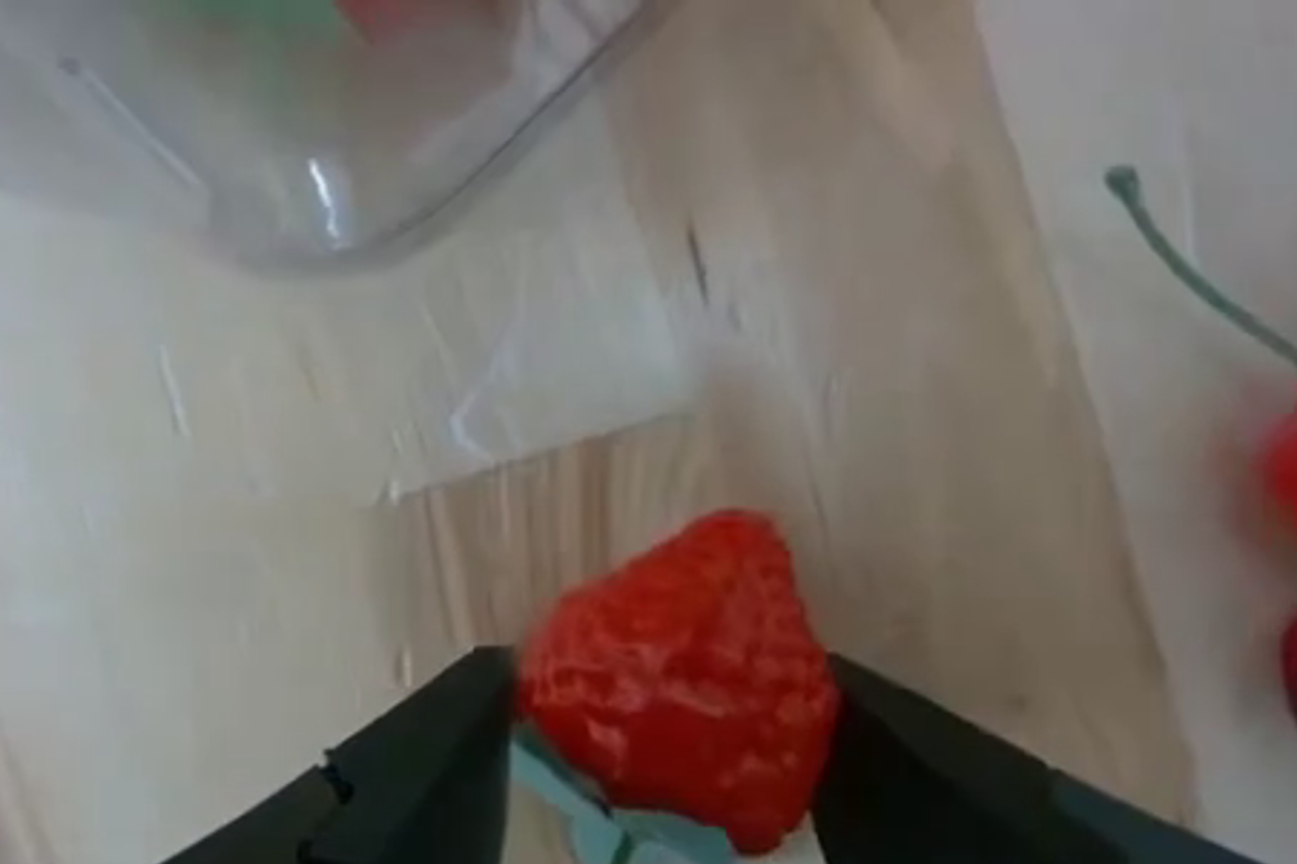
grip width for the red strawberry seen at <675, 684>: 2.6 centimetres
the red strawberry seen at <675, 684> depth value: 8.6 centimetres
